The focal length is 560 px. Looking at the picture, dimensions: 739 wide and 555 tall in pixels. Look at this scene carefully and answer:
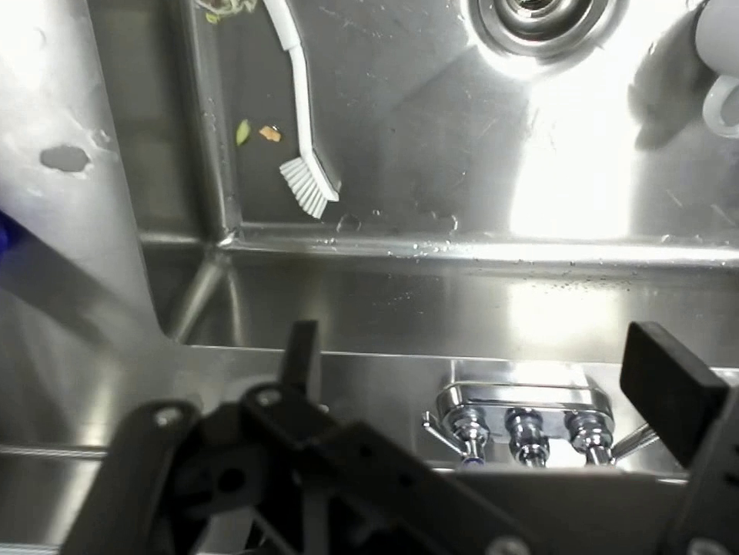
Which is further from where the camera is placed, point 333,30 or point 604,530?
point 333,30

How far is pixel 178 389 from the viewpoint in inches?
20.20

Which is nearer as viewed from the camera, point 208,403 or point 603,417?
point 603,417

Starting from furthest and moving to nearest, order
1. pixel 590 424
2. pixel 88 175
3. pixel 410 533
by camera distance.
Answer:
1. pixel 590 424
2. pixel 88 175
3. pixel 410 533

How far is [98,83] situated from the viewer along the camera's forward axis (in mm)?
356

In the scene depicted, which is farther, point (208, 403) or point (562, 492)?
point (208, 403)

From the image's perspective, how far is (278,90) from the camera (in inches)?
20.52

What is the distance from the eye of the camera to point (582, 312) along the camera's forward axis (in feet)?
1.778

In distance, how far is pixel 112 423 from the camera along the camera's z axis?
54.2 cm

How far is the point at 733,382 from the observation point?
1.557 ft

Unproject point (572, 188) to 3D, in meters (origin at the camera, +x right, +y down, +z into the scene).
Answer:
(0.203, -0.089, 0.569)

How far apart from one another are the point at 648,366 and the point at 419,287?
423 mm

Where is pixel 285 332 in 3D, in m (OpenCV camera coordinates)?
(-0.075, 0.049, 0.503)

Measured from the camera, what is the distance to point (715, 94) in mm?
498

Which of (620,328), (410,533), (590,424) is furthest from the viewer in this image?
(620,328)

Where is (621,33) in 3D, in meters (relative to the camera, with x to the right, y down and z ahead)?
(0.217, -0.210, 0.491)

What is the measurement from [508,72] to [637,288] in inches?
9.98

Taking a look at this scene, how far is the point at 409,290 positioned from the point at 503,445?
0.551 ft

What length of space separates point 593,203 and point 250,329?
362mm

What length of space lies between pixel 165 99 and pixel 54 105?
4.10 inches

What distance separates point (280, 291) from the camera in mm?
559

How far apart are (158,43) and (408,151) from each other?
0.782 ft

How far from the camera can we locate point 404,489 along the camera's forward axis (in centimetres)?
8.3
